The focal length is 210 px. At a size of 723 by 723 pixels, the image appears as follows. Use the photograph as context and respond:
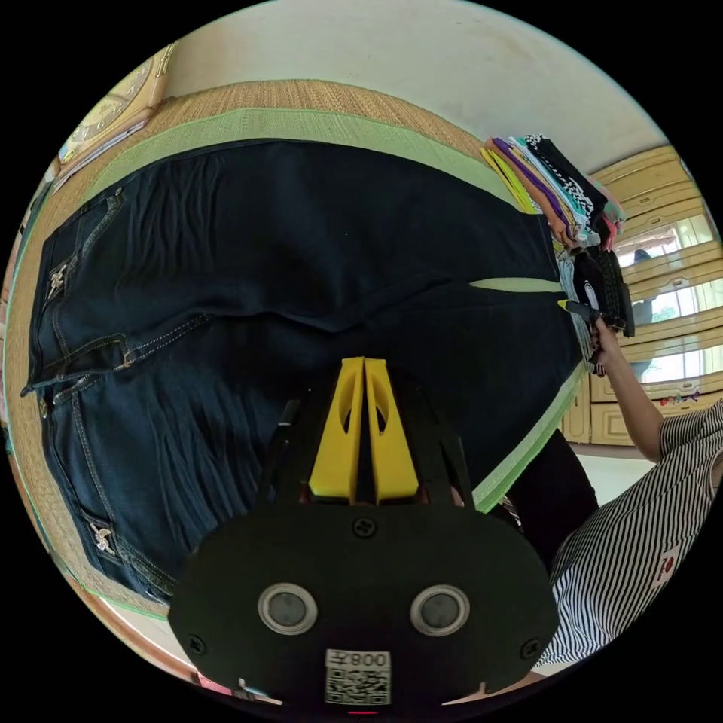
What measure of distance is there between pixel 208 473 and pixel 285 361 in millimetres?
109

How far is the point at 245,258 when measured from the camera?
6.02 inches

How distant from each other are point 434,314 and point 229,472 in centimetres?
23.7

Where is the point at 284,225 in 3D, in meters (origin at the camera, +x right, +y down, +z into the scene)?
(-0.075, -0.136, 0.165)

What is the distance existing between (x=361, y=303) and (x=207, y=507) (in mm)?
220

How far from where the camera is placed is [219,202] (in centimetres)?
14.3

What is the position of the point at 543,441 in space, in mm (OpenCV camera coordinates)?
(346, 140, 305)

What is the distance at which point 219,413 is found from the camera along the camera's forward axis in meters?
0.133

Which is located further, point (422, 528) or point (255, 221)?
point (255, 221)

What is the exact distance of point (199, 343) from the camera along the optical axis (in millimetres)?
125

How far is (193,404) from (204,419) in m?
0.014

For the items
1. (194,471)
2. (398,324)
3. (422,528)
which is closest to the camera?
(422,528)

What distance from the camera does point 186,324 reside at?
122 millimetres

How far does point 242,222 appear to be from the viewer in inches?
6.06

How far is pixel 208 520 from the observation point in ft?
0.391

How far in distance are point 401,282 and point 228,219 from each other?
7.32 inches

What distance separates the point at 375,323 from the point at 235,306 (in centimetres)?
11.7

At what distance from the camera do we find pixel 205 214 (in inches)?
5.47

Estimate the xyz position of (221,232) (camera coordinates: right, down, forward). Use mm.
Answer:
(-135, -129, 147)

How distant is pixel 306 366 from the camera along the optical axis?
0.153 metres

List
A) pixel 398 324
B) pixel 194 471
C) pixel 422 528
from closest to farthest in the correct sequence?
pixel 422 528, pixel 194 471, pixel 398 324

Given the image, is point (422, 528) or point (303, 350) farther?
point (303, 350)

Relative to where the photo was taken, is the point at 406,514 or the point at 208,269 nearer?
the point at 406,514
